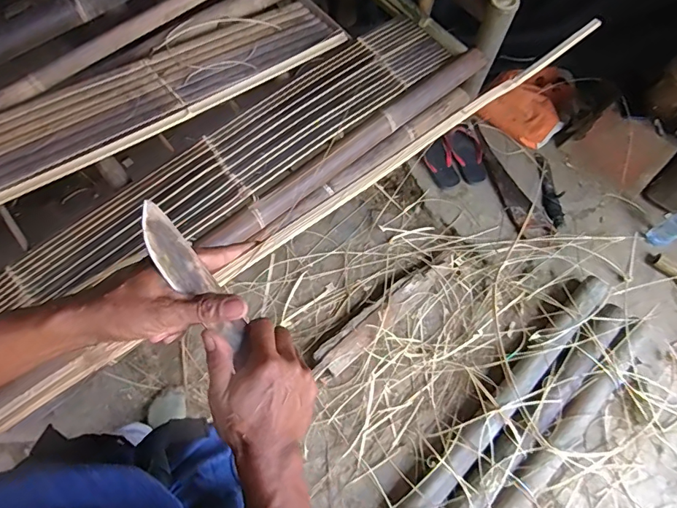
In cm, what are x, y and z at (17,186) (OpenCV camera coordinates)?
(-74.6, -15.7, 105.7)

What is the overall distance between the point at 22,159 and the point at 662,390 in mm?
1745

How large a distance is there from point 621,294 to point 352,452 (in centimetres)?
88.4

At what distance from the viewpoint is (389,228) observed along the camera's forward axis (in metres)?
1.459

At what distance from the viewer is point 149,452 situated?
426mm

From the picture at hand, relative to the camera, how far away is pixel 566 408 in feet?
3.898

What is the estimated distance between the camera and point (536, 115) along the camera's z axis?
148.6 centimetres

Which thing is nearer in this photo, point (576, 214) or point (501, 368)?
point (501, 368)

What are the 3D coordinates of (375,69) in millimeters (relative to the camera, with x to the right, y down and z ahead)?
(104, -516, 1273)

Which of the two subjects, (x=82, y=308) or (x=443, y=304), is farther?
(x=443, y=304)

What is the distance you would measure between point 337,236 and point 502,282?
1.718 ft

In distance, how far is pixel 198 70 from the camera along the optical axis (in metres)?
1.234

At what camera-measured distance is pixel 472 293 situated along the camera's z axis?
136.2cm

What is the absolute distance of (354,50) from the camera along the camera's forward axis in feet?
4.239

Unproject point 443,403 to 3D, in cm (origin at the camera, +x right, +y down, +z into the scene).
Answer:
(29.1, 41.6, 126.1)

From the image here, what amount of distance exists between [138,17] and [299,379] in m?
1.194

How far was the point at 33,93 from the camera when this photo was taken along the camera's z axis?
1.177 meters

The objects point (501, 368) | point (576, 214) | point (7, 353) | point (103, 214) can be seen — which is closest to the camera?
point (7, 353)

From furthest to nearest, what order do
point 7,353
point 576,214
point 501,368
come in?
point 576,214 > point 501,368 > point 7,353

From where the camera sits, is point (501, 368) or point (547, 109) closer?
point (501, 368)

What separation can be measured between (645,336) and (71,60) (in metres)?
1.707

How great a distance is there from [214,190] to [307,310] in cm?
45.4

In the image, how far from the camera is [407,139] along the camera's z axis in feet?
4.487
